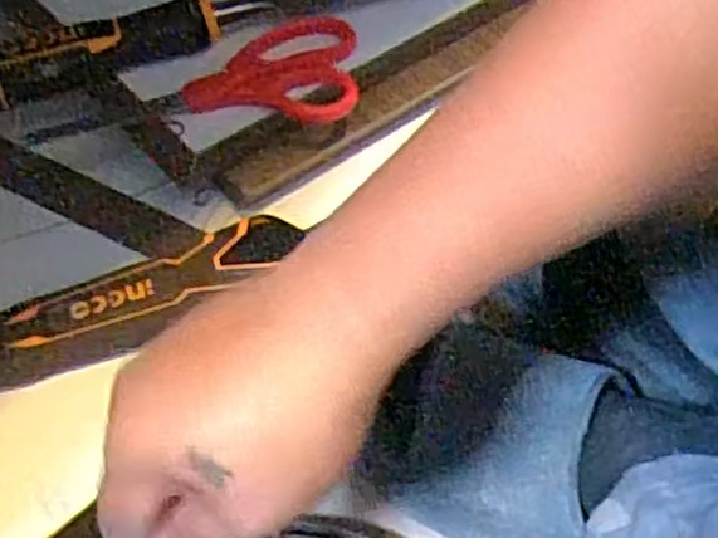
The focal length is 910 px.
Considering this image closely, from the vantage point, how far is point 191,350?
0.301 m

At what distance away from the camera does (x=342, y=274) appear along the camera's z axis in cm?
28.6

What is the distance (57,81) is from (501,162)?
0.939 feet

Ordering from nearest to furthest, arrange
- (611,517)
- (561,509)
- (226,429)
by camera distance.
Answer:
(226,429)
(611,517)
(561,509)

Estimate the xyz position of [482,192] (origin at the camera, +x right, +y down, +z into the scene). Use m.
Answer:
(0.038, -0.023, 0.277)

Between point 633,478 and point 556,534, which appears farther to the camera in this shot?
point 556,534

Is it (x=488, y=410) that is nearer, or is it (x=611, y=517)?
(x=611, y=517)

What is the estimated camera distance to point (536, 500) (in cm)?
47.1

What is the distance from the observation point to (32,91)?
18.45 inches

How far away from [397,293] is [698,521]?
0.676 feet

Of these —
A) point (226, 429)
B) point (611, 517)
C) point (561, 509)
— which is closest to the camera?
point (226, 429)

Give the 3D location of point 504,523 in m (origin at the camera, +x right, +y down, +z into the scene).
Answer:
(0.078, 0.136, 0.488)

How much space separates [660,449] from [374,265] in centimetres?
24.0

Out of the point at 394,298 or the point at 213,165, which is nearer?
the point at 394,298

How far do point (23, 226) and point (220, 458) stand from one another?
0.837 feet

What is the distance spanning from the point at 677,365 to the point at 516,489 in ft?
0.391

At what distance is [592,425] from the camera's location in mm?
455

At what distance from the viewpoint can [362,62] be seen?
1.648 ft

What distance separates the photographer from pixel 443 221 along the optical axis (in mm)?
279

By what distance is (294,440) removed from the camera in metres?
0.282

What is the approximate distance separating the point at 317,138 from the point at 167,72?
3.51 inches

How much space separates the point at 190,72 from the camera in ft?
1.628

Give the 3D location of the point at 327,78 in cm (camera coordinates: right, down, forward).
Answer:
(-1.7, -10.2, 48.6)
